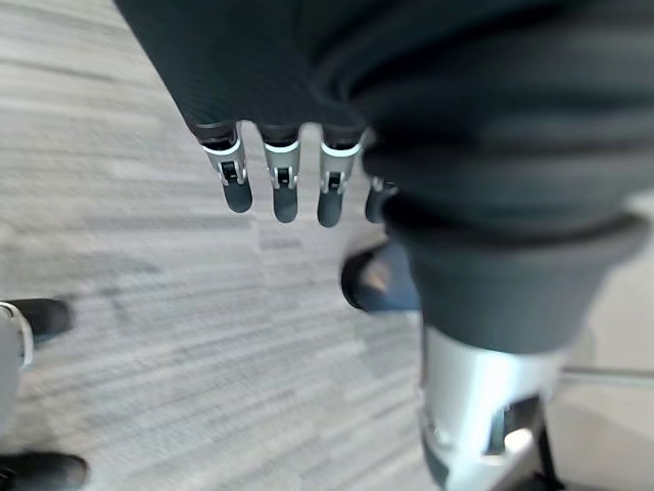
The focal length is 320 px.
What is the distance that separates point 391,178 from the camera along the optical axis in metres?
0.069

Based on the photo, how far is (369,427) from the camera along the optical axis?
2.650 feet

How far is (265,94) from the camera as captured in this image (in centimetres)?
7.7

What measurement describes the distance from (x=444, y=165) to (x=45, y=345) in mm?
649

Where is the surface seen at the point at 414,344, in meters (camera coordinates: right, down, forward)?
(0.236, 0.235, 0.942)

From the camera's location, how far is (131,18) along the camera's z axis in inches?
2.54

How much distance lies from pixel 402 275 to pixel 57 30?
2.660 feet

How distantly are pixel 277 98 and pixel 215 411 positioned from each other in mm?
657

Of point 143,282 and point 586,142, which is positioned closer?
point 586,142

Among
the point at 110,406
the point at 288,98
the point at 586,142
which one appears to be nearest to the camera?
the point at 586,142

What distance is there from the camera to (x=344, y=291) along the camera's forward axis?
81.5 centimetres

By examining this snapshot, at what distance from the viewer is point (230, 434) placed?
62.1 cm

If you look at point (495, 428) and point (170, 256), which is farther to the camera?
point (170, 256)

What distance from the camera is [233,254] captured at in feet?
2.214

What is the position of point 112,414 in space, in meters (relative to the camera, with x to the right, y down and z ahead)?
(-0.361, 0.246, 0.524)

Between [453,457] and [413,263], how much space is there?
0.074m

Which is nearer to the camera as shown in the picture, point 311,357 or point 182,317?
point 182,317

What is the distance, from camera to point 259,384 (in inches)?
26.19

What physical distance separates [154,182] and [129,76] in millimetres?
213

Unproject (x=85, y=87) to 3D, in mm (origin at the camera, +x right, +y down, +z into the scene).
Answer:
(-444, -316, 570)

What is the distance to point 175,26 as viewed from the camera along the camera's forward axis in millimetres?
63

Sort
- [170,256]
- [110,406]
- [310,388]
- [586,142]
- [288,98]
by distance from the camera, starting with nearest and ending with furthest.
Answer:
[586,142]
[288,98]
[110,406]
[170,256]
[310,388]
